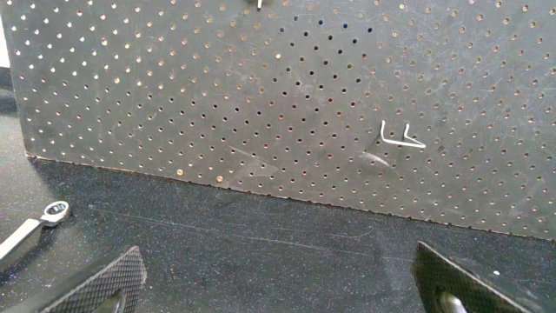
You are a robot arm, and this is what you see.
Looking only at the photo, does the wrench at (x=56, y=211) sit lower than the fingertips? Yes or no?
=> no
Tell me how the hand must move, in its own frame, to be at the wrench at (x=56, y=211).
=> left: 24.1 cm, down: 11.1 cm, forward: 15.5 cm
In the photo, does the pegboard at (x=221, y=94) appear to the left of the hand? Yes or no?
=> yes
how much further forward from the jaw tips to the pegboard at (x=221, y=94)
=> ~24.7 cm
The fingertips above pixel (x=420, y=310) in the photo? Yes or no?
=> yes
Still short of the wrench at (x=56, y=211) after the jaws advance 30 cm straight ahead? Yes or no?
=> no
